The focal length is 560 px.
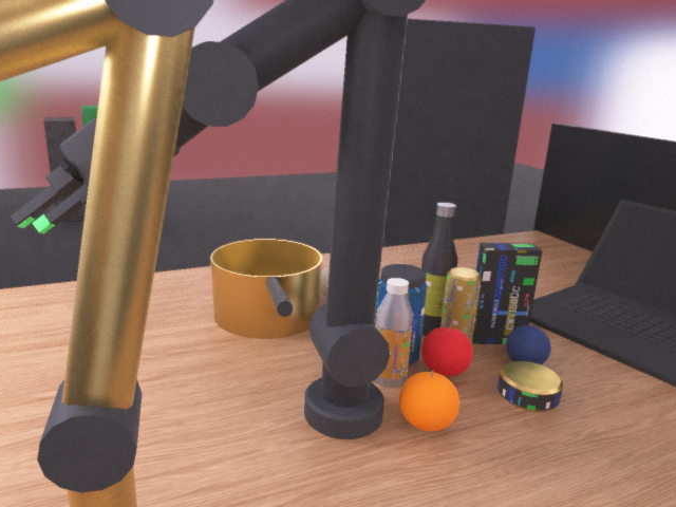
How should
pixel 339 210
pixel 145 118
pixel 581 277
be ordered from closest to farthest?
pixel 145 118 → pixel 339 210 → pixel 581 277

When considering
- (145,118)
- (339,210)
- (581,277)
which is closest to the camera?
(145,118)

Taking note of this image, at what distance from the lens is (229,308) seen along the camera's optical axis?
3.076 ft

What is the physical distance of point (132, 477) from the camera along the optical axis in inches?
17.73

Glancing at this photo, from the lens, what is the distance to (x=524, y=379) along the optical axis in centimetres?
80.1

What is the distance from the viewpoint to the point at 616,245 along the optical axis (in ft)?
3.950

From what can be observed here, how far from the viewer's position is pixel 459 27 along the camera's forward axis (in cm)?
199.6

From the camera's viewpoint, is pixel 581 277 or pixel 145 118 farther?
pixel 581 277

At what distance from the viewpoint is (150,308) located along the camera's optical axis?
3.361 feet

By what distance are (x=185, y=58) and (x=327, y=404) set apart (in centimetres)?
49.1

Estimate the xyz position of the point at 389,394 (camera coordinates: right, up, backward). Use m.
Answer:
(0.073, -0.204, -0.806)

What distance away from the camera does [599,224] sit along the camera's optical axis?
57.47 inches

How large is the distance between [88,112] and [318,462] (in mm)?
1577

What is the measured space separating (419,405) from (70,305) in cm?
69.0

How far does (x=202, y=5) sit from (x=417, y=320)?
24.50 inches

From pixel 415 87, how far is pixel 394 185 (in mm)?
356

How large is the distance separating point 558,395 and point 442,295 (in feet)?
0.808

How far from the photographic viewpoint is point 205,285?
114.2 centimetres

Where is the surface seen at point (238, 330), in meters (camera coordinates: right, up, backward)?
(-0.172, -0.131, -0.943)

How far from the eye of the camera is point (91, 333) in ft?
1.247

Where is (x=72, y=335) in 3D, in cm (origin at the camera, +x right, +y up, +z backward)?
(-19.2, -5.9, -39.0)
